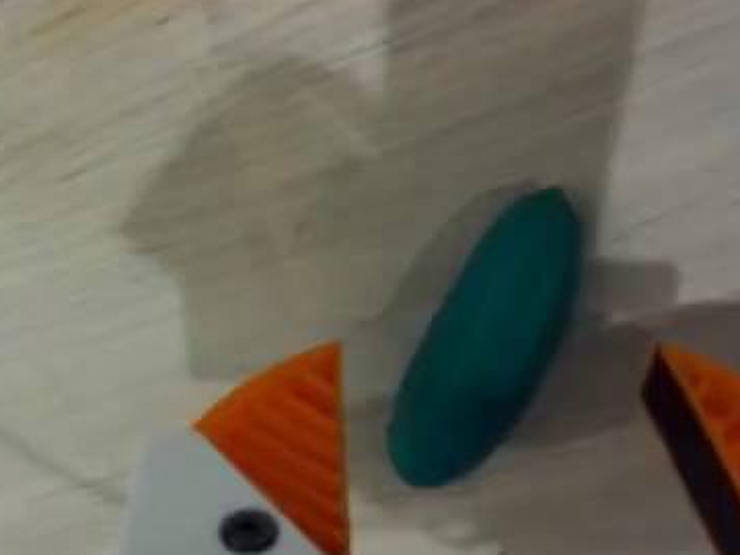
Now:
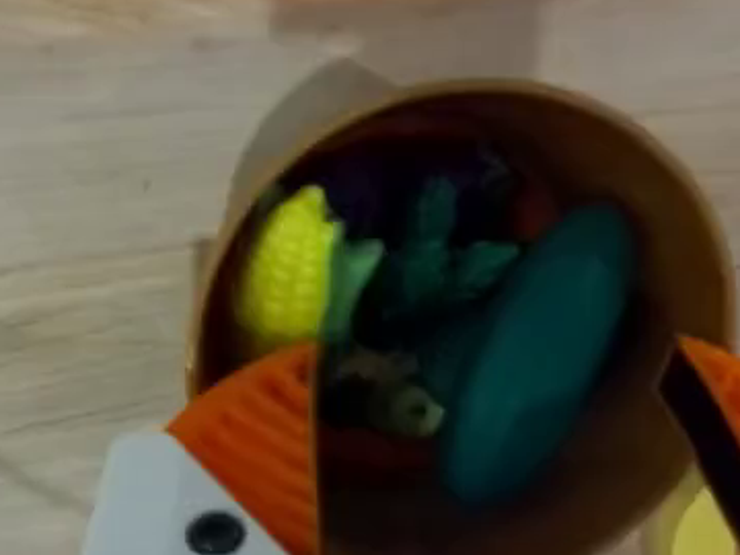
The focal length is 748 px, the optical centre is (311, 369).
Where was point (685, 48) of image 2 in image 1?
out of view
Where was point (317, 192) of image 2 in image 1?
moved
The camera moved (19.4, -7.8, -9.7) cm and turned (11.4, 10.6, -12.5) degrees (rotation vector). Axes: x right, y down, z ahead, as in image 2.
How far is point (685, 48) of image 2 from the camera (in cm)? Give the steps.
Match in image 1: out of view, so can't triangulate
Estimated depth ≈ 26.4 cm
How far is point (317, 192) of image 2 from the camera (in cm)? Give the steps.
Match in image 1: it moved, so can't triangulate
Estimated depth ≈ 18.8 cm
